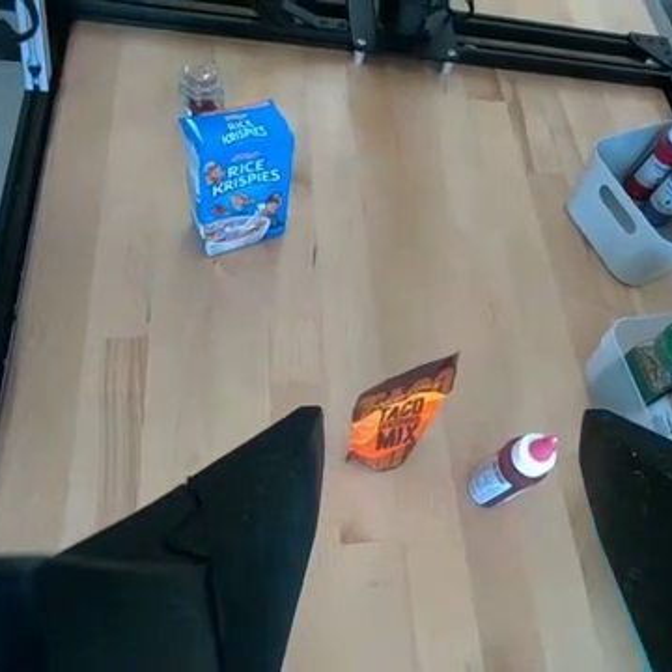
Q1. Does the blue cereal box fit in 10 centimetres of space side to side? Write 1 for yes and 0 for no.
A1. 1

Q2. How far does the brown packet at (398, 404) sit from the blue cereal box at (241, 137)? Round it. Spell it out.
A2. twenty-two centimetres

Q3. How far does the camera sit from the blue cereal box? Round it. Spell it out.
A3. forty-four centimetres

